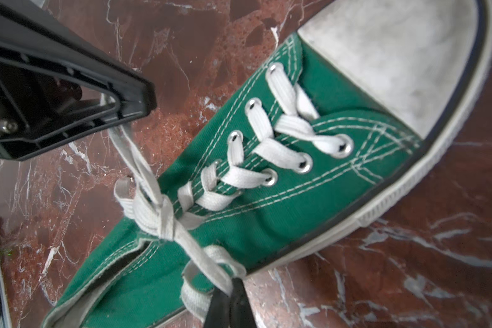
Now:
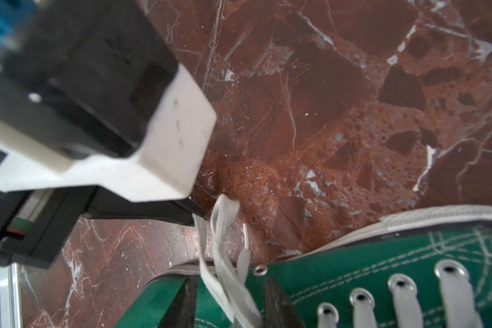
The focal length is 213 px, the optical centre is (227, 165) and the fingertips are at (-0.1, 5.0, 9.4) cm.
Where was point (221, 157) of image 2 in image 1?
[145, 131]
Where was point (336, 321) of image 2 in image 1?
[221, 165]
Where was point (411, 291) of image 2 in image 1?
[258, 106]
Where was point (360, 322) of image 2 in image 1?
[233, 151]
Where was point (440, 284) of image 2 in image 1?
[269, 84]
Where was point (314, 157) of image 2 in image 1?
[205, 86]
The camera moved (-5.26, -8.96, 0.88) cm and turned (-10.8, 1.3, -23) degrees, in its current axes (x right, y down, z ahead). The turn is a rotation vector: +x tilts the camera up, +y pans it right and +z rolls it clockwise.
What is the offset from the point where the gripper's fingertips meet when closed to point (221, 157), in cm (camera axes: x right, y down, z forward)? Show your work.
In image 1: (145, 131)
Lens distortion: small
With the camera's turn undone = (145, 131) rotated by (10.8, -1.3, 23) degrees = (164, 55)
Disparity in y = 55 - 157 = -102 px
Pixels from centre = 55 - 165 = -110 px
Depth = (focal length · move down - pixels from centre · move ahead) / disparity = (213 · (-8.96) - (-110) · 0.88) / (-102) = (-1908.48 - (-96.8)) / (-102) = -1811.68 / (-102) = 17.8 cm
Right of the camera = (x - centre x) · depth / focal length = (221 - 227) · 17.8 / 213 = -0.5 cm
Down from the camera = (y - centre y) · depth / focal length = (157 - 165) · 17.8 / 213 = -0.7 cm
Offset = (right, down, depth) - fingertips = (-0.5, -0.7, 17.8) - (-0.1, 5.0, 9.4) = (-0.4, -5.7, 8.4) cm
Between the fingers? no
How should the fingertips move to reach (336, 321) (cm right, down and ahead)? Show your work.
In image 1: (221, 165)
Lens distortion: small
With the camera's turn undone = (221, 165) rotated by (10.8, -1.3, 23) degrees = (225, 122)
Disparity in y = 122 - 321 = -199 px
Pixels from centre = 122 - 165 = -43 px
Depth = (focal length · move down - pixels from centre · move ahead) / disparity = (213 · (-8.96) - (-43) · 0.88) / (-199) = (-1908.48 - (-37.84)) / (-199) = -1870.64 / (-199) = 9.4 cm
Right of the camera ≈ 4.9 cm
Down from the camera ≈ 6.4 cm
Offset = (right, down, depth) - fingertips = (4.9, 6.4, 9.4) - (-0.1, 5.0, 9.4) = (5.0, 1.4, 0.0) cm
Between the fingers? maybe
